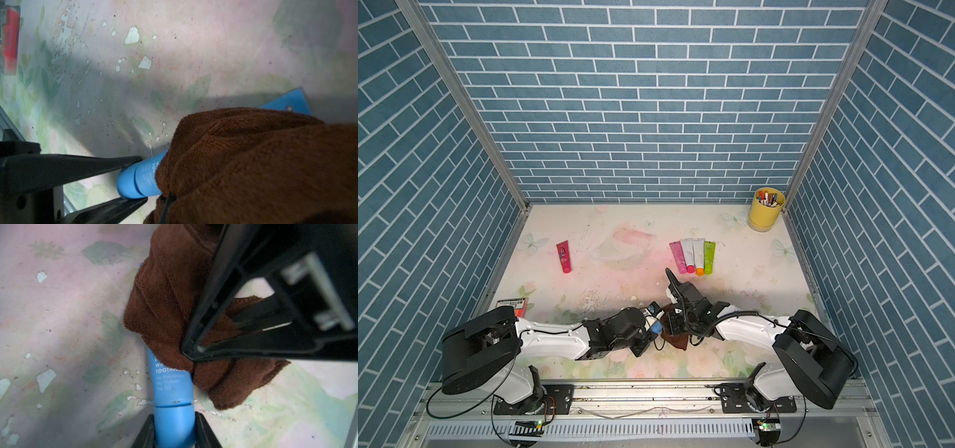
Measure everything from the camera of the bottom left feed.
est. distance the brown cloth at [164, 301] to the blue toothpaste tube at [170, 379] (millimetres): 47
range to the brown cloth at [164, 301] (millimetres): 79
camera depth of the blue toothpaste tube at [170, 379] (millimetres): 82
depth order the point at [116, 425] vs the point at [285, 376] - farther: point at [285, 376]
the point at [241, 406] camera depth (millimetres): 105
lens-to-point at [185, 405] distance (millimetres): 82
